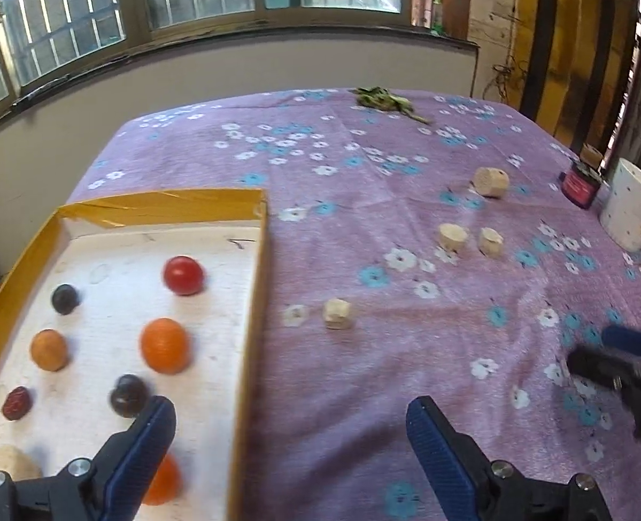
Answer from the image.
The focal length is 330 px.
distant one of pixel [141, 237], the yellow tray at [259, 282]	pixel [141, 237]
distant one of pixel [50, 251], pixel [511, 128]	pixel [511, 128]
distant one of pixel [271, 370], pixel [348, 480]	pixel [271, 370]
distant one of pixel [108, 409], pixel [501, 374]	pixel [501, 374]
